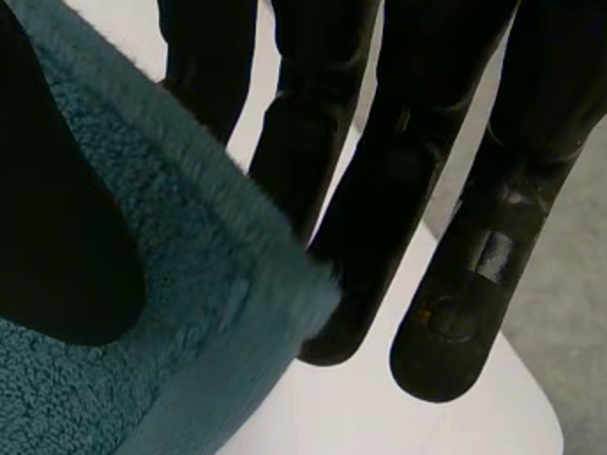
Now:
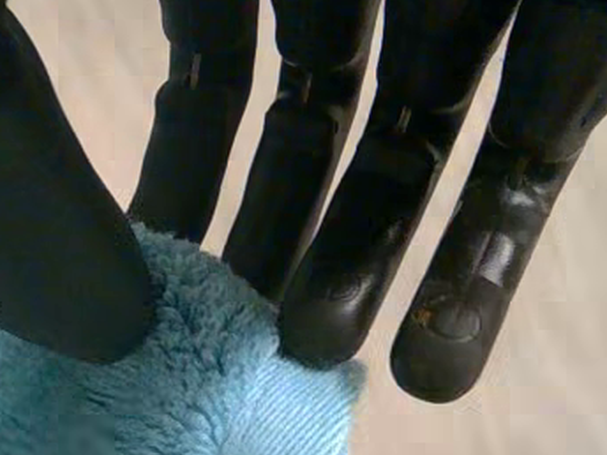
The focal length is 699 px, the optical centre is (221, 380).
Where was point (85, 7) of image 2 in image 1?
out of view
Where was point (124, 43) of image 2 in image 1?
out of view
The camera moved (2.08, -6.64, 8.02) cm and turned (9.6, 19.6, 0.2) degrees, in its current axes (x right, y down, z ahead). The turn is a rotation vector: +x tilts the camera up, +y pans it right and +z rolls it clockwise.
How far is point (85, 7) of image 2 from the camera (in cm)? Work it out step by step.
Match in image 1: out of view, so can't triangulate
Depth by eye ~ 54.7 cm
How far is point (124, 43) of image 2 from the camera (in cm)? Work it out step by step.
Match in image 1: out of view, so can't triangulate
Depth by eye ~ 54.8 cm
